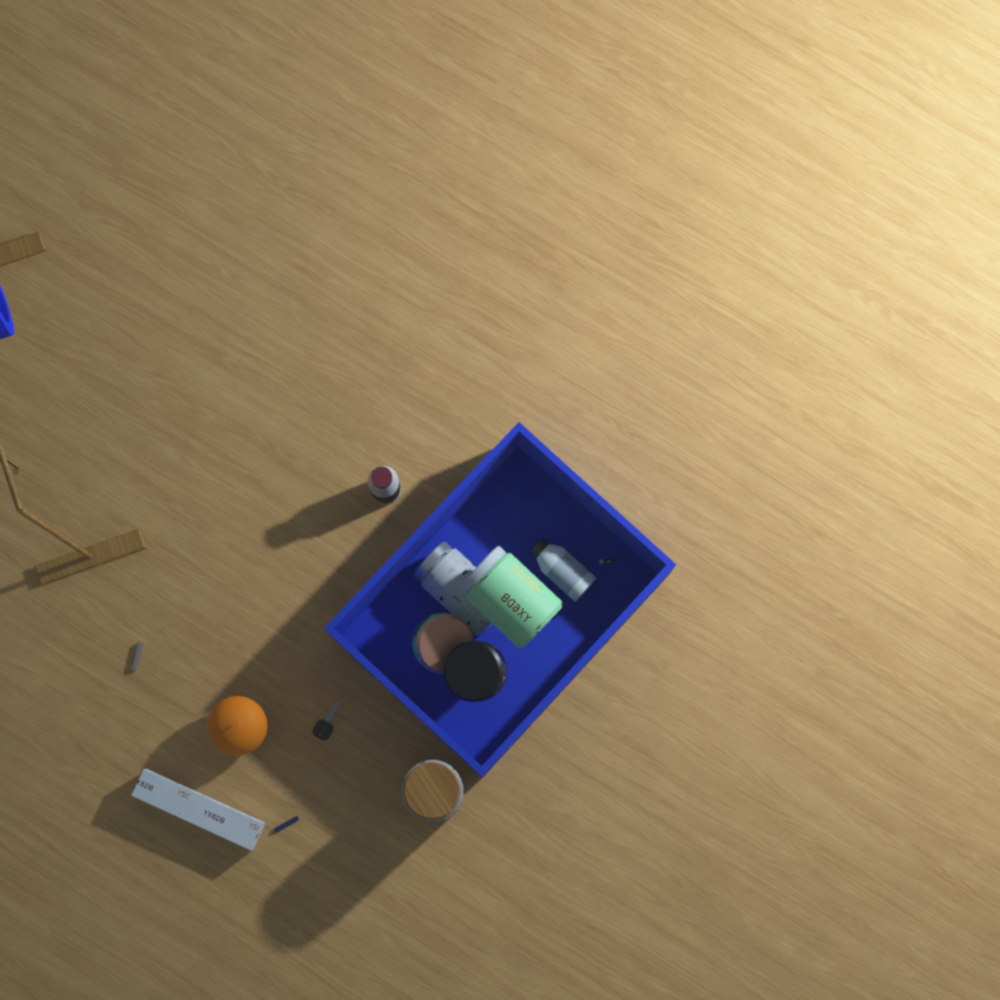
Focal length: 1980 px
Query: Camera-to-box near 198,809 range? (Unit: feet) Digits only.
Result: 9.2
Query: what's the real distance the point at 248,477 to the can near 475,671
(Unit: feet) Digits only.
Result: 1.5
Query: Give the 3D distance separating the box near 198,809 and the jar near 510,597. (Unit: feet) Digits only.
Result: 1.8
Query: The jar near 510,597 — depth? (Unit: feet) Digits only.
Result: 9.0
